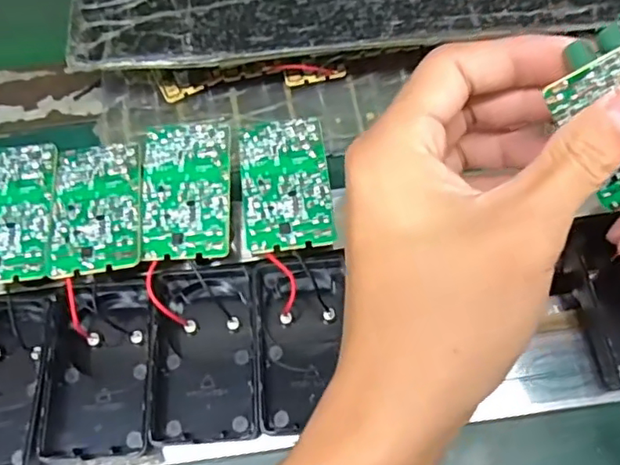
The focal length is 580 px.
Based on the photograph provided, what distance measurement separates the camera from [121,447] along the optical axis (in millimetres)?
234

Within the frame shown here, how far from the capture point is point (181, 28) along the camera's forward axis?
0.330m

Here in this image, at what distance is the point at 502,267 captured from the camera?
16.2 centimetres

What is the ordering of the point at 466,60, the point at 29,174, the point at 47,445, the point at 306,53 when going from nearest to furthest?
1. the point at 466,60
2. the point at 47,445
3. the point at 29,174
4. the point at 306,53

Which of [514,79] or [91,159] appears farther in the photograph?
[91,159]

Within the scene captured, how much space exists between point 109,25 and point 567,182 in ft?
0.884

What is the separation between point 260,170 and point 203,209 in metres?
0.030

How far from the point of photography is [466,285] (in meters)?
0.161

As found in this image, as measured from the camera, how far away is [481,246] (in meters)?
0.163

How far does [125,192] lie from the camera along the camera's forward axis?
24.7 centimetres

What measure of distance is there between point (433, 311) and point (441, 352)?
0.037 ft

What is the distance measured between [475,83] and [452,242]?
0.201 ft

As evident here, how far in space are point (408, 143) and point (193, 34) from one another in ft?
0.646

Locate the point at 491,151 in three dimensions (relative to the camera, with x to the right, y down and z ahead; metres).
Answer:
(0.069, -0.031, 0.222)

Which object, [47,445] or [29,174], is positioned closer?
[47,445]

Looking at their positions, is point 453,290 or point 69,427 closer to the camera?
point 453,290

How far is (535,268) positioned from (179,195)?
14.7 cm

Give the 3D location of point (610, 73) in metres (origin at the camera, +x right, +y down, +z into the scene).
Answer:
(0.089, -0.047, 0.171)

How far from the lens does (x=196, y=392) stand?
24.1 cm

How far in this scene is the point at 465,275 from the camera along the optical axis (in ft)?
0.532

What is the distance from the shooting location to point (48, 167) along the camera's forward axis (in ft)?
0.833

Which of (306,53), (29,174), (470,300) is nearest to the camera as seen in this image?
(470,300)

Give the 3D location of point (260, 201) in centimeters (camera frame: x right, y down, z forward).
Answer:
(-2.1, -1.3, 24.2)
